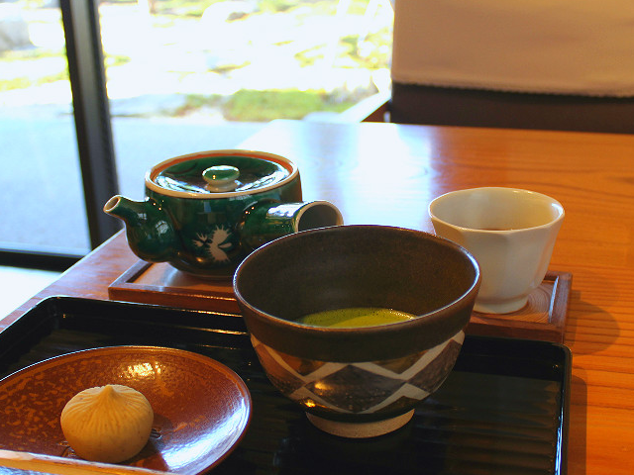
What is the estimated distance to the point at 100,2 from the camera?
1.97 metres

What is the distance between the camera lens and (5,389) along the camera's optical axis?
462mm

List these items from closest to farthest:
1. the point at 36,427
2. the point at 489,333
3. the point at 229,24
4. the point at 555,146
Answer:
the point at 36,427 < the point at 489,333 < the point at 555,146 < the point at 229,24

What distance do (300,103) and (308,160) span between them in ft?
3.68

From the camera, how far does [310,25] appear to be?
2.00 meters

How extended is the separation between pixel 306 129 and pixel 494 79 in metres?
0.45

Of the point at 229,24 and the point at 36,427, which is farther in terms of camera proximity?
the point at 229,24

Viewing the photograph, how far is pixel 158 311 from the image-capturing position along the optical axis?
1.89 ft

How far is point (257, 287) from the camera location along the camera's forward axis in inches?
18.7

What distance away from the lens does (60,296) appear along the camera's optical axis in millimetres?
586

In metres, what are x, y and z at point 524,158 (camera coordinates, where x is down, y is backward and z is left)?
(-0.10, -0.99, -0.26)

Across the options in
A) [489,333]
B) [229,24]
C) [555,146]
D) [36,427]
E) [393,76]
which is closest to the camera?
[36,427]

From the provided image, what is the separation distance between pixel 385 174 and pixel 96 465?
0.62 m

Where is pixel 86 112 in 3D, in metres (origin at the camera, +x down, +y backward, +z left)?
(-0.33, -1.98, 0.60)

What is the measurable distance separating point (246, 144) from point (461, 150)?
0.29 metres

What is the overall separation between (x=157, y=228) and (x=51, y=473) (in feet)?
0.85

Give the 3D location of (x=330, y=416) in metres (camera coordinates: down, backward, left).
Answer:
(0.10, -0.43, -0.01)

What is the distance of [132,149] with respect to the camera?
85.8 inches

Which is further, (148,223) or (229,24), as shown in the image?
(229,24)

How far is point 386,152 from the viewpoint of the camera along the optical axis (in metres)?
1.03

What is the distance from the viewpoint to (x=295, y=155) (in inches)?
39.7

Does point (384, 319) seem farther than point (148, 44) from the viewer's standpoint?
No

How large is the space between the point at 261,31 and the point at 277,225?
1.55 meters
